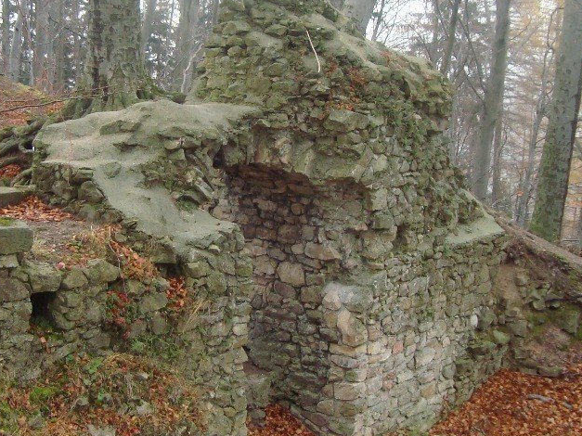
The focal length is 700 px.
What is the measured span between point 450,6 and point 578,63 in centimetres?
970

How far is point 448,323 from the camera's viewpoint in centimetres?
995

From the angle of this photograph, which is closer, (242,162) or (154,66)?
(242,162)

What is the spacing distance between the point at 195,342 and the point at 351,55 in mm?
3832

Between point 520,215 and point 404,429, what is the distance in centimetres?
1745

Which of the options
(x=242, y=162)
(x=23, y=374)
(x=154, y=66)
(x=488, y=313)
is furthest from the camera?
(x=154, y=66)

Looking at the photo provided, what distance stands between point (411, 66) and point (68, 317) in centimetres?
612

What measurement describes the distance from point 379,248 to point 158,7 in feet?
85.6

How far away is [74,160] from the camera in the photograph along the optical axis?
6738mm

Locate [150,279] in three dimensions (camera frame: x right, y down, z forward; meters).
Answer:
(-1.16, 0.51, 5.67)

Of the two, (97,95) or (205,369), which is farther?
(97,95)

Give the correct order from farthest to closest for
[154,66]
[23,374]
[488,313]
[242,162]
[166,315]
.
[154,66] > [488,313] > [242,162] > [166,315] > [23,374]

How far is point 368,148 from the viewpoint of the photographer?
314 inches

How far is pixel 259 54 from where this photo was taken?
8.03 m

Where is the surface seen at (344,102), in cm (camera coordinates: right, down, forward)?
(58, -128, 794)

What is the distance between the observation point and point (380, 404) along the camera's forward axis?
852 centimetres

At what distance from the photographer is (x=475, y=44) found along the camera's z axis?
2689 cm

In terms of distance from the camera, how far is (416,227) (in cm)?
903

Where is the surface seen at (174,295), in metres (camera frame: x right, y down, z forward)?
(-1.00, 0.67, 5.91)

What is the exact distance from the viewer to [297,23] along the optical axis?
8062 mm

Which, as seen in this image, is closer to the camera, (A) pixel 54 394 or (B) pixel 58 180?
(A) pixel 54 394

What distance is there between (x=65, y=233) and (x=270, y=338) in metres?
3.43

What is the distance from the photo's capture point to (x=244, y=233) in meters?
8.58
